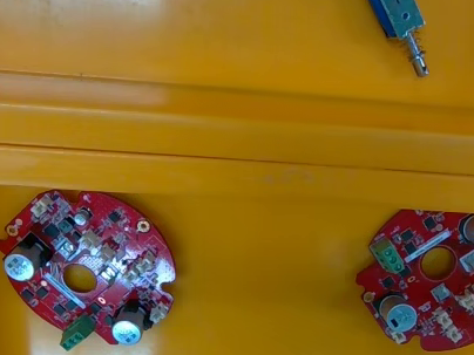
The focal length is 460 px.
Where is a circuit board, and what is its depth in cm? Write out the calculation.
Position in the image: (123, 255)
Endpoints: (32, 199), (146, 329)
Size in the image = sqrt((146 - 32)^2 + (329 - 199)^2) = 173 px
Actual size ≈ 8.9 cm
Distance from the camera = focal length * actual size / size in the image = 460 * 8.9 / 173 = 23.7 cm
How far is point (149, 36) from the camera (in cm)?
21.4
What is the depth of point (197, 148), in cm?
17.0
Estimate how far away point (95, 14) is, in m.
0.21
